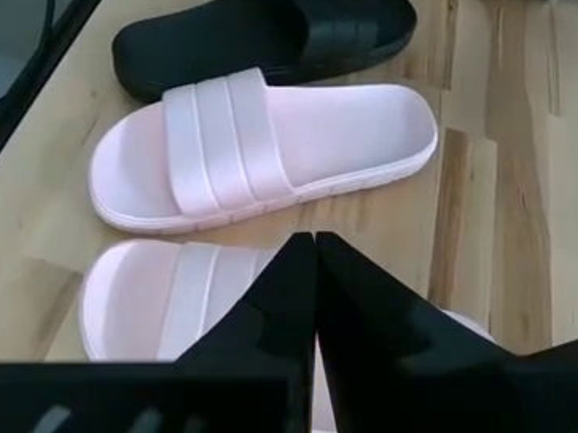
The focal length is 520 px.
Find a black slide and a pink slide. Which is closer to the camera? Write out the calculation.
Black slide: pixel (312, 23), depth ≈ 38.4 cm
Pink slide: pixel (246, 147), depth ≈ 32.3 cm
Depths: 32.3 < 38.4
Answer: pink slide
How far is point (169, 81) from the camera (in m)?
0.38
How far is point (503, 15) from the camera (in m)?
0.51
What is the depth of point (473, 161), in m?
0.41
